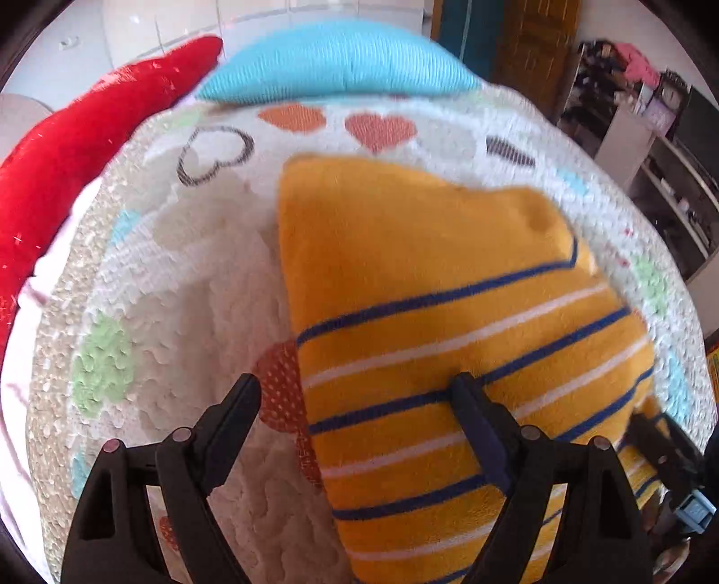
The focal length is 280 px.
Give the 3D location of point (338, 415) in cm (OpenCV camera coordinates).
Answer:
(-0.7, 4.5, 10.3)

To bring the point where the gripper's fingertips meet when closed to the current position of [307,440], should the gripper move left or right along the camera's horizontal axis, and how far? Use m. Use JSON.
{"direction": "left", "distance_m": 0.026}

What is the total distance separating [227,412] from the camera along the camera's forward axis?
0.08 meters

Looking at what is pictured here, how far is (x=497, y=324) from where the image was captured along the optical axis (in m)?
0.11

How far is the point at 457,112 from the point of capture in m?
0.34

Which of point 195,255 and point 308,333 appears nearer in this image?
point 308,333

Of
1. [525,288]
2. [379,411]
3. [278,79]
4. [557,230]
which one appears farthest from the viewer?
[278,79]

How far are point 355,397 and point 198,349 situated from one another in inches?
4.71

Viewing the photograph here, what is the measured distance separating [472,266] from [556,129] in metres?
0.55

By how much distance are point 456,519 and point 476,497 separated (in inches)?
0.45

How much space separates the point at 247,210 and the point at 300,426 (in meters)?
0.19

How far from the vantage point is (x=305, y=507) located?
0.12m

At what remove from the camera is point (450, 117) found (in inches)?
12.94

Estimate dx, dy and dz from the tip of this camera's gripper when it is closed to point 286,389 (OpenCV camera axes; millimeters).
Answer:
(-40, 16, 19)

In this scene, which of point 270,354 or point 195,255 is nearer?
point 270,354

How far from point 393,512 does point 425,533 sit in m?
0.02

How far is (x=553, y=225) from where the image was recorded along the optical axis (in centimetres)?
14.7

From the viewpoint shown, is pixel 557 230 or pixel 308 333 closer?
pixel 308 333

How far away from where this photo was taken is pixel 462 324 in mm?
112

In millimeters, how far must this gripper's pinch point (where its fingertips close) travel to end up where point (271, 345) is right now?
62

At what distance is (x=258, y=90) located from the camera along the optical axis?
295 mm

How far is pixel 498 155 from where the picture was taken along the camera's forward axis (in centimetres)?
27.9

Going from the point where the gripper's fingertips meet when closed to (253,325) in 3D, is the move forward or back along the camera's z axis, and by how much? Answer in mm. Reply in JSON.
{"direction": "forward", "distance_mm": 40}

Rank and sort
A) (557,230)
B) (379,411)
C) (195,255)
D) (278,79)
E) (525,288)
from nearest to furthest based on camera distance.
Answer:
1. (379,411)
2. (525,288)
3. (557,230)
4. (195,255)
5. (278,79)

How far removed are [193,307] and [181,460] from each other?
14.6cm

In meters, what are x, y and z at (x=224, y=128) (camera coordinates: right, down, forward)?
(-0.179, -0.235, 0.292)

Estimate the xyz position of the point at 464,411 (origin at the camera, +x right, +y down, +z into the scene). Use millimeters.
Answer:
(40, 41, 90)
